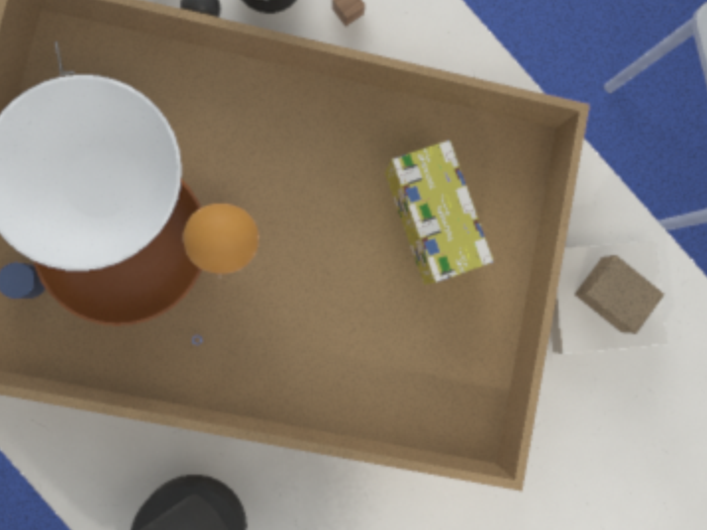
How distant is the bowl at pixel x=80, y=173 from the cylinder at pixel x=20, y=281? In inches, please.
4.8 inches

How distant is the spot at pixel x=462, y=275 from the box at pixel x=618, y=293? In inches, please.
6.5 inches

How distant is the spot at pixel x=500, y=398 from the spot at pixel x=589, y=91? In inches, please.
49.3 inches

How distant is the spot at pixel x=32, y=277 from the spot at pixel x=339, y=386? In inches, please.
12.9 inches

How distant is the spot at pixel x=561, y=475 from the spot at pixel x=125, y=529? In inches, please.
18.2 inches

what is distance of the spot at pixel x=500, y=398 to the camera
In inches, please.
30.4 inches

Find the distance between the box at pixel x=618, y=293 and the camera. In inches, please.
28.1 inches

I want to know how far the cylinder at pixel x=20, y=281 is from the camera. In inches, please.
28.2 inches

